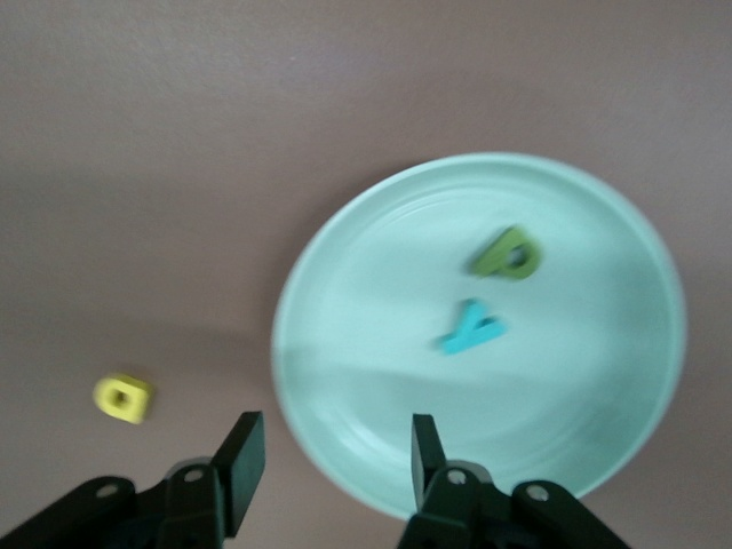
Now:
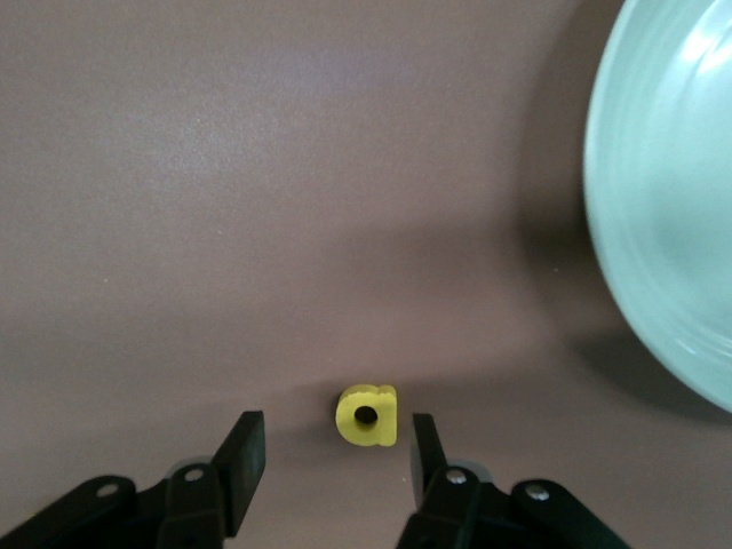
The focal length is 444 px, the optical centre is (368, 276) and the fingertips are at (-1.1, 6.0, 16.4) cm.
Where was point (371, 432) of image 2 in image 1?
[117, 409]
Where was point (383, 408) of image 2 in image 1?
[130, 396]
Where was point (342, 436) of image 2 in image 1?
[95, 403]
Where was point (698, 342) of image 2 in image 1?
[351, 439]
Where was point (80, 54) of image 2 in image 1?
out of view
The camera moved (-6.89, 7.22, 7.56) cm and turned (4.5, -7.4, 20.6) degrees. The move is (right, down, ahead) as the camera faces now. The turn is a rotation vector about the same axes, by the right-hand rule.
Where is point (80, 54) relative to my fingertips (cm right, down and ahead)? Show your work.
In image 1: out of view, so can't triangulate
Depth ≈ 16.7 cm
Right of the camera ≈ -11.0 cm
Down from the camera ≈ -8.5 cm
From the fingertips = (right, down, depth) − fingertips = (-11.0, -8.5, 16.7) − (-1.1, 6.0, 16.4) = (-9.9, -14.5, 0.3) cm
Between the fingers? no
